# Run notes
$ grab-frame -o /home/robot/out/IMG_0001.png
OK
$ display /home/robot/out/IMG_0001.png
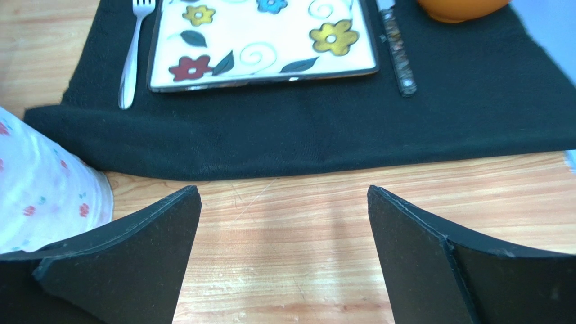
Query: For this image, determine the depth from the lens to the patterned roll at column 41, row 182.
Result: About 6.5 in.
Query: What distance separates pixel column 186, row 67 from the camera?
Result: Estimated at 10.8 in.
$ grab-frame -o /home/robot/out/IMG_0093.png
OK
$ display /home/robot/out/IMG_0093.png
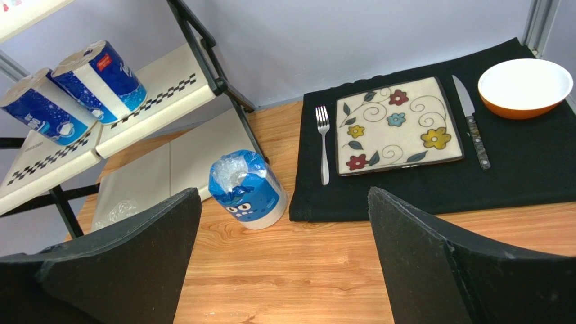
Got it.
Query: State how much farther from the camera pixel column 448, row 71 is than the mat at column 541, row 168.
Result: Pixel column 448, row 71 is farther by 6.7 in.
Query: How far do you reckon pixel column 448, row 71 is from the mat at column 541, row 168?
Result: Close to 10.2 in.
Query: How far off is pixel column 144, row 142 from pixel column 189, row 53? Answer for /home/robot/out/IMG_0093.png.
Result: Close to 16.7 in.
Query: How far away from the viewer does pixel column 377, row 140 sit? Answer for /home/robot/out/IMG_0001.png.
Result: 9.2 in, roughly.
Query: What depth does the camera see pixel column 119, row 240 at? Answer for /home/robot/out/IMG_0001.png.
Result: Around 3.3 in.
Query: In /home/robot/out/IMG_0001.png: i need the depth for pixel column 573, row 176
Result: Approximately 9.0 in.
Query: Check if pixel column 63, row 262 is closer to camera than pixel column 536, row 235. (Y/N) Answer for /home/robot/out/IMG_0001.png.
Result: Y
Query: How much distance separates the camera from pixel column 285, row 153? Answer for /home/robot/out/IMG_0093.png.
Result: Roughly 25.4 in.
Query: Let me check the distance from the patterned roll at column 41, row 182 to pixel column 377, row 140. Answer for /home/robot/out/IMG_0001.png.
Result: That's roughly 8.9 in.
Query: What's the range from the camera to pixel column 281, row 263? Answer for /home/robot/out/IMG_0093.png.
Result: Somewhere near 19.6 in.
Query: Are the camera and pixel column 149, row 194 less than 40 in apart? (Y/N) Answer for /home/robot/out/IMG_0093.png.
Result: Y
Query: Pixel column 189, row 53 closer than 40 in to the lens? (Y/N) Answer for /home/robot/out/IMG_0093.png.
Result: Y
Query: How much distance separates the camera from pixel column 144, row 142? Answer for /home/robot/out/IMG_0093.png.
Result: Pixel column 144, row 142 sits about 35.8 in away.
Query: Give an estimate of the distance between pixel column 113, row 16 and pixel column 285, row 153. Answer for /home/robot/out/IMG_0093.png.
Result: It comes to 19.4 in.
